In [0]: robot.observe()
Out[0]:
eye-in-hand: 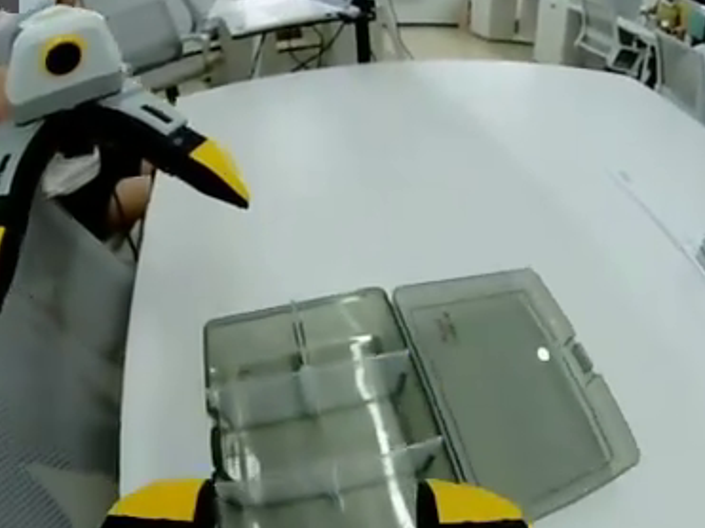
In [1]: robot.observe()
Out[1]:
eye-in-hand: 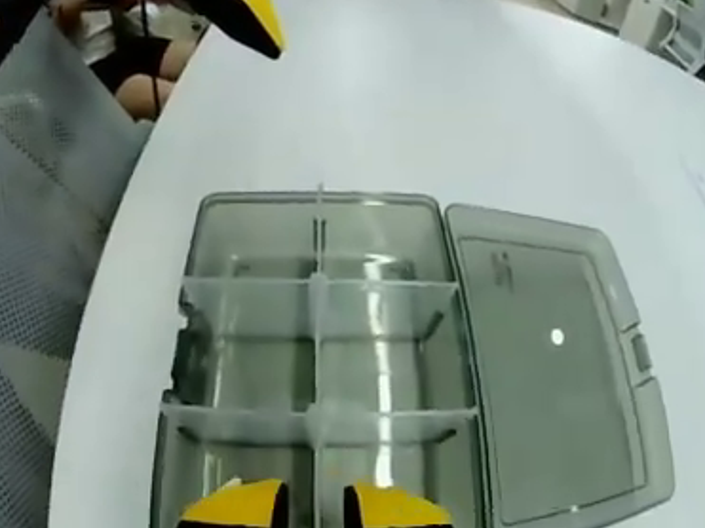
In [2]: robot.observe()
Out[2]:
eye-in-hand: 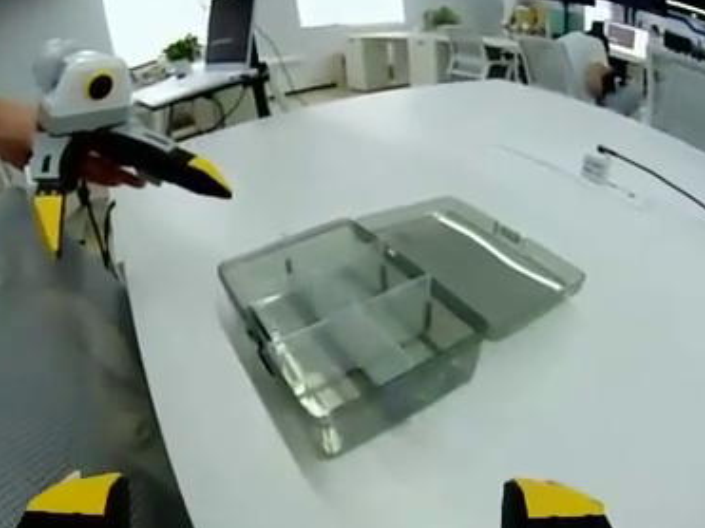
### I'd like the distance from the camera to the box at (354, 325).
The z-distance from the camera to the box at (354, 325) is 239mm.

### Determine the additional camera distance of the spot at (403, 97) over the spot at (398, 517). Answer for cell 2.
The spot at (403, 97) is more remote from the camera than the spot at (398, 517) by 780mm.

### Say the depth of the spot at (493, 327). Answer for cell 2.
Along the camera's viewing axis, the spot at (493, 327) is 224mm out.

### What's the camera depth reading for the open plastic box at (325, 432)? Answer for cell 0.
The depth at the open plastic box at (325, 432) is 230mm.

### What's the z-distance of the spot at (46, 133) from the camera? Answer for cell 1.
The spot at (46, 133) is at a depth of 206mm.

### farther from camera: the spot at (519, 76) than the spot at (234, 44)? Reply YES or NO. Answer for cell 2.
YES.

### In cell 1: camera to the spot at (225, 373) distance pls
Looking through the camera, the spot at (225, 373) is about 184mm away.

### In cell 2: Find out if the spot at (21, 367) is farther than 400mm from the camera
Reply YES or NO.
NO.

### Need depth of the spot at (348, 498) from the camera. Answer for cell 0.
The spot at (348, 498) sits 199mm from the camera.

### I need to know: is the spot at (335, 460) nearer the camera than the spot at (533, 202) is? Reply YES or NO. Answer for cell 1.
YES.

